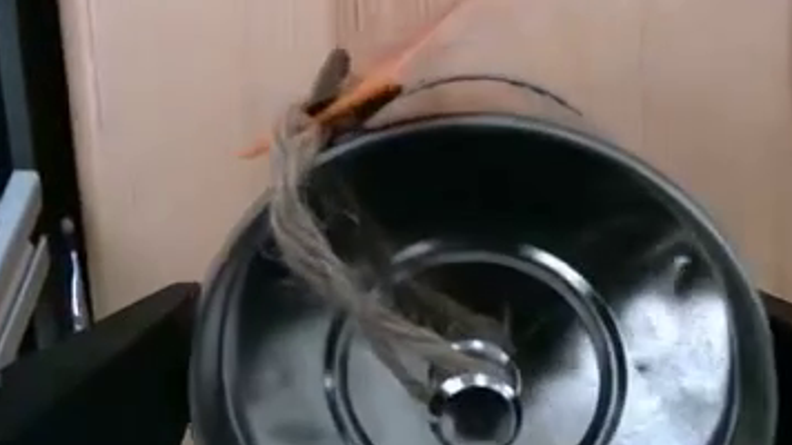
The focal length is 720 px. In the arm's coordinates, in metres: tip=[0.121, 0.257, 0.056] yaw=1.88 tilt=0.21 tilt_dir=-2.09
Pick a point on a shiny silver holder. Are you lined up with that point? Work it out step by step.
Shiny silver holder: pixel (479, 354)
Going straight down, the gripper lands at: (473, 320)
Error right in the image ≈ 0.002 m
Error up in the image ≈ 0.006 m, after correcting for the viewing angle (in raw pixels, the point is below the landing spot)
Image right, in the arm's axes = (cos(yaw), sin(yaw)) = (cos(1.88), sin(1.88)) = (-0.304, 0.953)
Image up, in the arm's axes = (-sin(yaw), cos(yaw)) = (-0.953, -0.304)
Move = error right × image right + error up × image up = 0.002 × (-0.304, 0.953) + 0.006 × (-0.953, -0.304) = (-0.006, 0.000) m
Goal = tip + move = (0.121, 0.257) + (-0.006, 0.000) = (0.115, 0.257) m
Distance to move = √((-0.006)² + 0.000²) = 0.006 m
Lined up (within 0.02 m)? 0.006 < 0.02, so yes
